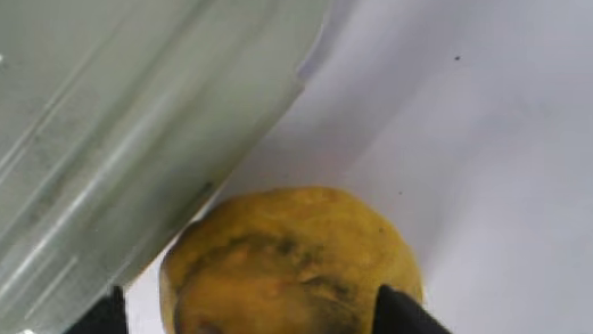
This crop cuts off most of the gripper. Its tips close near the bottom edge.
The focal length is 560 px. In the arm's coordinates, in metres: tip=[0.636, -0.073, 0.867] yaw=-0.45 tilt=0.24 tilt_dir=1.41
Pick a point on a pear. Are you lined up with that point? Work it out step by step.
Pear: at (286, 310)
Spot straight below the gripper: (249, 328)
Gap right in the image ≈ 0.008 m
Gap up in the image ≈ 0.004 m
Image right, in the arm's axes = (cos(yaw), sin(yaw)) = (cos(-0.45), sin(-0.45)) = (0.900, -0.435)
Image up, in the arm's axes = (-sin(yaw), cos(yaw)) = (0.435, 0.900)
Move = gap right * image right + gap up * image up = 0.008 * (0.900, -0.435) + 0.004 * (0.435, 0.900) = (0.009, 0.000) m
Goal = tip + move = (0.636, -0.073) + (0.009, 0.000) = (0.645, -0.073) m
Distance to move = sqrt(0.009^2 + 0.000^2) = 0.009 m
Lined up (within 0.02 m)? 0.009 < 0.02, so yes
